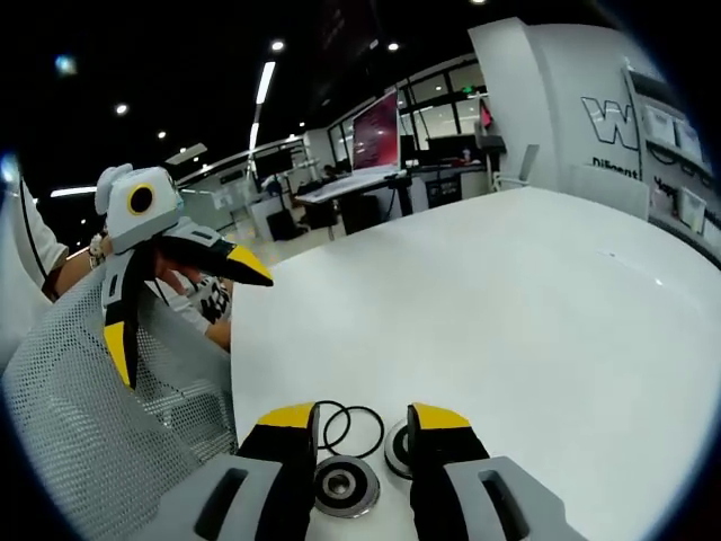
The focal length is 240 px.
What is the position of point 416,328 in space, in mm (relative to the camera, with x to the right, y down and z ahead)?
(53, 42, 233)

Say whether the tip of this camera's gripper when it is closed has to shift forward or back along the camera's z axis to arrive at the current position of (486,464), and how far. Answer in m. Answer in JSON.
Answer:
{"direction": "back", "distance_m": 0.078}

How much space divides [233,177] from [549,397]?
5.082 metres

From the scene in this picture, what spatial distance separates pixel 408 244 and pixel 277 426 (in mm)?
381

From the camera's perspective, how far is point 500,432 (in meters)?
0.121

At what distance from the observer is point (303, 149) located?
13.473 feet

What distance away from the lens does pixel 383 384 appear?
0.184 m

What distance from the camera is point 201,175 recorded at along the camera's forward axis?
3531 millimetres

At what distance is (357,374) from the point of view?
199 mm

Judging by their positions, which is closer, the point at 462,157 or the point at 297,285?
the point at 297,285

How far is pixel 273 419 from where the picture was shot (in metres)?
0.084

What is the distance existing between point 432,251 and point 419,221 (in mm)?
171

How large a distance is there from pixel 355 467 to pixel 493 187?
2.224m

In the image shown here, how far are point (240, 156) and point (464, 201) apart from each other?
4.672 metres

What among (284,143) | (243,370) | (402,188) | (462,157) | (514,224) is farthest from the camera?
(284,143)

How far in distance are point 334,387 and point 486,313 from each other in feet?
0.546

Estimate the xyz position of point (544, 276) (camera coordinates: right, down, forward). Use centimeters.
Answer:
(23.7, -1.2, 24.7)

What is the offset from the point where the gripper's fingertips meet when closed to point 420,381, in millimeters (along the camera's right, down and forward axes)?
(42, 15, 53)

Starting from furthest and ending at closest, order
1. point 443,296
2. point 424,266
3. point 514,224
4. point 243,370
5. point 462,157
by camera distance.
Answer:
point 462,157 → point 514,224 → point 424,266 → point 443,296 → point 243,370

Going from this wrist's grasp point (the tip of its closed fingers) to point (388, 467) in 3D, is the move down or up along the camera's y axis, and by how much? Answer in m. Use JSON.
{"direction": "down", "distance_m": 0.056}

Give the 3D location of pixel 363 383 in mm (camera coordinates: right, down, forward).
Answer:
(0, 82, 189)

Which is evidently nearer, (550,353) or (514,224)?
(550,353)

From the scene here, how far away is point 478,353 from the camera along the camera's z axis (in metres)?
0.186

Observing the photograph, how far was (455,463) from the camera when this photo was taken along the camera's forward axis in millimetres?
51

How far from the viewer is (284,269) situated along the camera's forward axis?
1.443ft

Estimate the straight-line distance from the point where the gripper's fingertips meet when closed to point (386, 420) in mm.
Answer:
48

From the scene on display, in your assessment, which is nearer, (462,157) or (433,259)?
(433,259)
